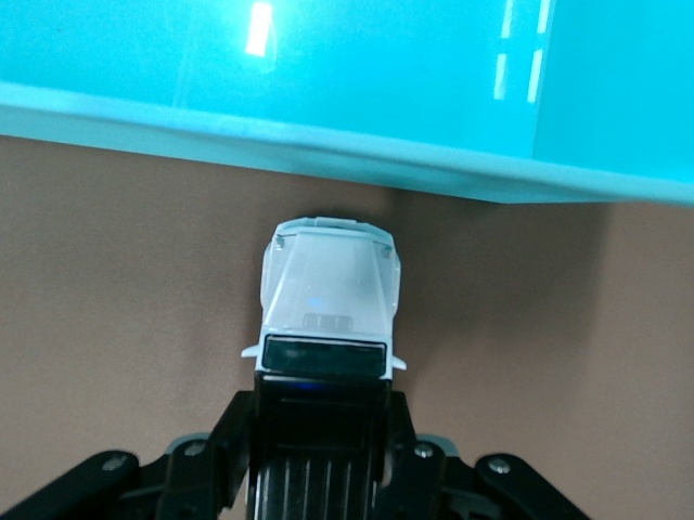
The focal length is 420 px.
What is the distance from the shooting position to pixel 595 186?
0.277ft

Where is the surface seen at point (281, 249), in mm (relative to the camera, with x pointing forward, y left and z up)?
(150, 24, 4)

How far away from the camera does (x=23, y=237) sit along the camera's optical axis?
174mm

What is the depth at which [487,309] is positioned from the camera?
18.2cm

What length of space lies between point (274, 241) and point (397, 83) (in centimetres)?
8.5

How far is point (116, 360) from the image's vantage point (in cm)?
17.8

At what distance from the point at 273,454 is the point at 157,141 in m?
0.10

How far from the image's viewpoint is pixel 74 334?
177 mm

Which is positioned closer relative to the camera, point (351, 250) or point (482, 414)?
point (351, 250)

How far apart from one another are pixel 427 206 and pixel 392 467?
0.10 meters

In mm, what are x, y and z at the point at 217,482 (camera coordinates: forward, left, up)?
(111, 35, -59)

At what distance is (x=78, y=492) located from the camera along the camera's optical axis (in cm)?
9.7

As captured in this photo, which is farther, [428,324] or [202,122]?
[428,324]

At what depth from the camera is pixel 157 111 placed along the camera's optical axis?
78 mm

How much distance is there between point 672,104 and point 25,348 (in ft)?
0.82

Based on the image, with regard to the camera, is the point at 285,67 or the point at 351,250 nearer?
the point at 351,250

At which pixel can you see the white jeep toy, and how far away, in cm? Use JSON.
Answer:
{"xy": [331, 296], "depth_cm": 14.6}

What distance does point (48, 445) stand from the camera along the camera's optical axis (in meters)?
0.18
